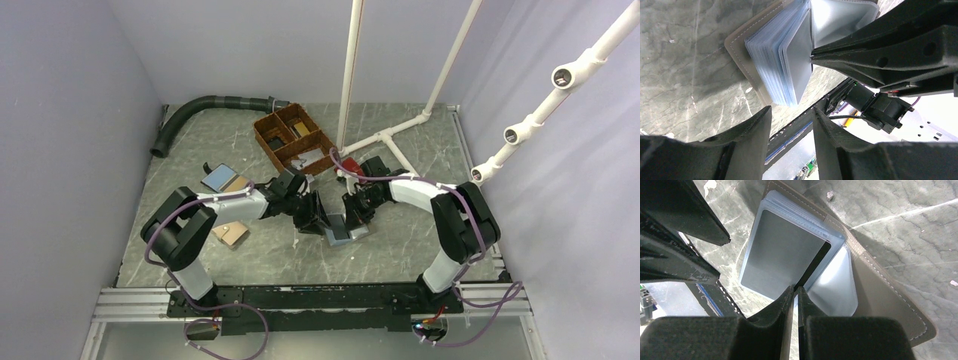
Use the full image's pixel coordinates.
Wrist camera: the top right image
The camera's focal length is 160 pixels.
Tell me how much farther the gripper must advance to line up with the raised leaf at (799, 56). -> 3.6 cm
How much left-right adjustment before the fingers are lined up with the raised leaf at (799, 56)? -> right by 0.7 cm
